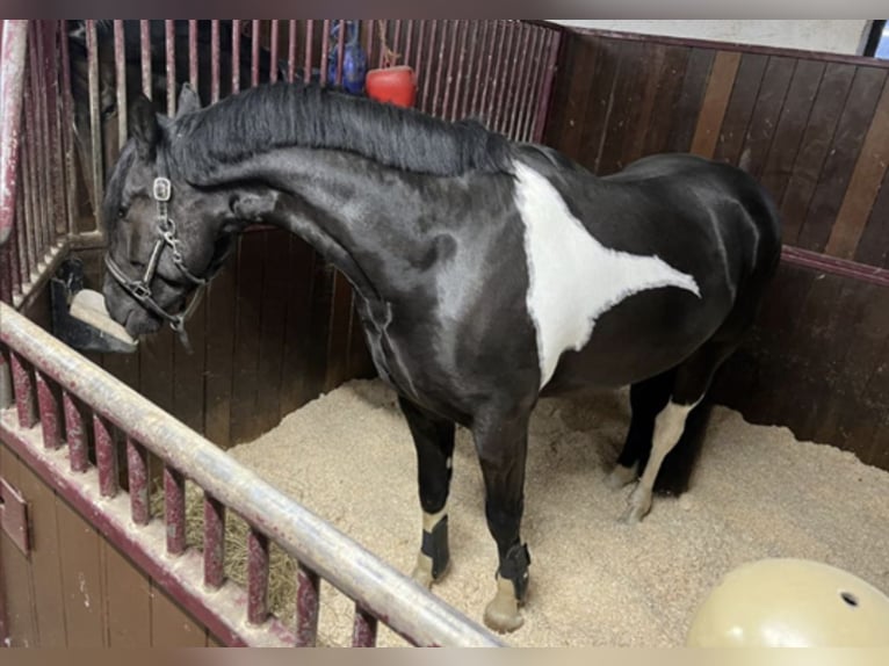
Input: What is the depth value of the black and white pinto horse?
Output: 2.34 metres.
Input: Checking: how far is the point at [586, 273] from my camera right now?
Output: 2.56 metres.
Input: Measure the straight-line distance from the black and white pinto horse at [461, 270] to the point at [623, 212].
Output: 0.72 metres.
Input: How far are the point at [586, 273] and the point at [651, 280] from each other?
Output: 0.33 metres.
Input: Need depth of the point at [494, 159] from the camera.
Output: 2.40 metres.
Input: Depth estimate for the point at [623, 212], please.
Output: 2.76 metres.
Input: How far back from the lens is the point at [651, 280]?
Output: 2.77 metres.
